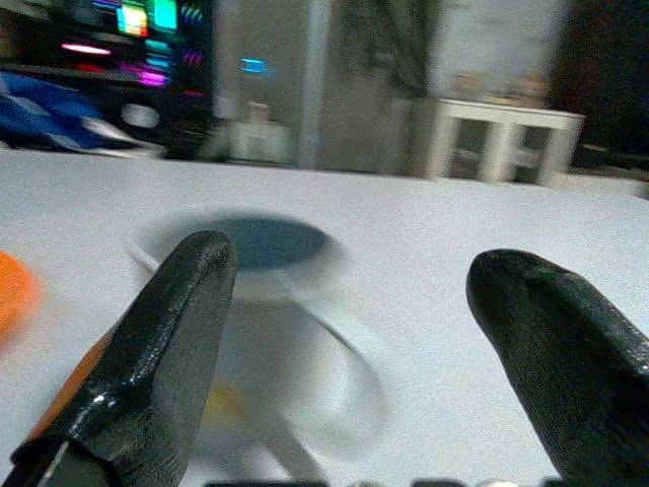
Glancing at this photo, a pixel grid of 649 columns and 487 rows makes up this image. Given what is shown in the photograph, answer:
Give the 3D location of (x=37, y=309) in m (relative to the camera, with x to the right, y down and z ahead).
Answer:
(-0.172, 0.043, 0.248)

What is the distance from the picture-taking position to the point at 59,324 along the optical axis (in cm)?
23.8

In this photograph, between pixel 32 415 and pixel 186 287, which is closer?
pixel 186 287

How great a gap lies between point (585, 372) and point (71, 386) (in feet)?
0.263

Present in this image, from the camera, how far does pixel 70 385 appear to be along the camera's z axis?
0.203 ft

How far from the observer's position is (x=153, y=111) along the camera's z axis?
0.952m

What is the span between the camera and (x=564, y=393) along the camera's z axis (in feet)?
0.235

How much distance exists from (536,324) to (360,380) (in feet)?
0.487

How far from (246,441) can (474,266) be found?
4.76 inches

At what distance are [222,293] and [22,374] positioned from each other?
0.177 meters

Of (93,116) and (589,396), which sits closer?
(589,396)

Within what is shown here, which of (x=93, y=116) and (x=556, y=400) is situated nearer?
(x=556, y=400)

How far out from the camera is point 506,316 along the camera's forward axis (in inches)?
3.35

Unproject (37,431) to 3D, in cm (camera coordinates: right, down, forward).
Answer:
(-4.1, 2.8, 6.0)

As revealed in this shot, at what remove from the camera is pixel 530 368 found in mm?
79

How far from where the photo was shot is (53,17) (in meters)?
1.051

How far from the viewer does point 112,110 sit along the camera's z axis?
35.27 inches

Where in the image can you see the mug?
(253,264)
